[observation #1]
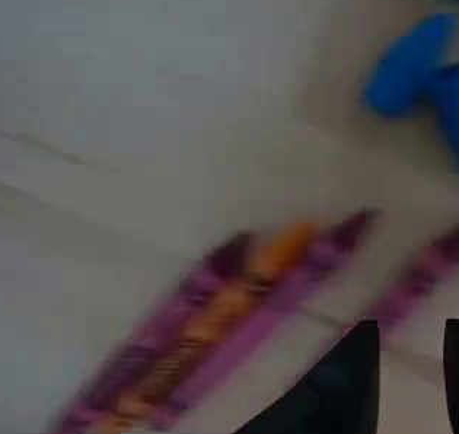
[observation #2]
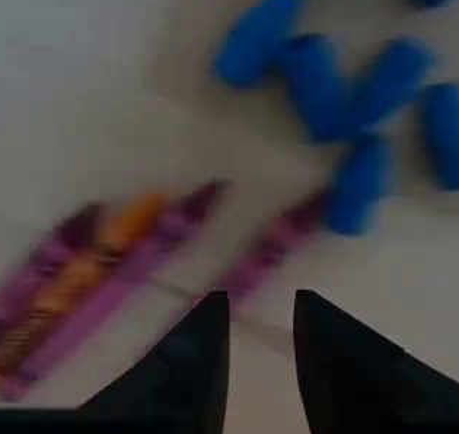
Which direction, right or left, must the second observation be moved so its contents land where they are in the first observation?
right
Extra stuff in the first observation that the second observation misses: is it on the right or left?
left
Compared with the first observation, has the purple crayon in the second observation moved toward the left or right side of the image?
left
